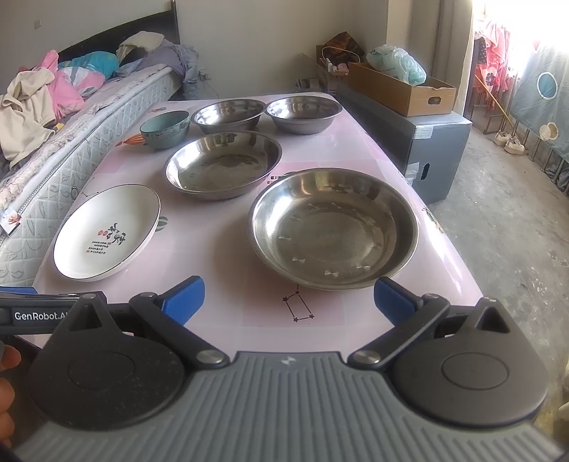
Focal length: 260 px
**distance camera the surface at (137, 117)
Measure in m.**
1.108 meters

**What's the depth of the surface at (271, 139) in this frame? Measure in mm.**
446 millimeters

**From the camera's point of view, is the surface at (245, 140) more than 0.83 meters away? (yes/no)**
No

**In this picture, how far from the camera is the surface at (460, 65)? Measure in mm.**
973 millimeters

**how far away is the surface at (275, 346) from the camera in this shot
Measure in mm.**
233 millimeters

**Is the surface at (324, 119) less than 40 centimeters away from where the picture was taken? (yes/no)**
No

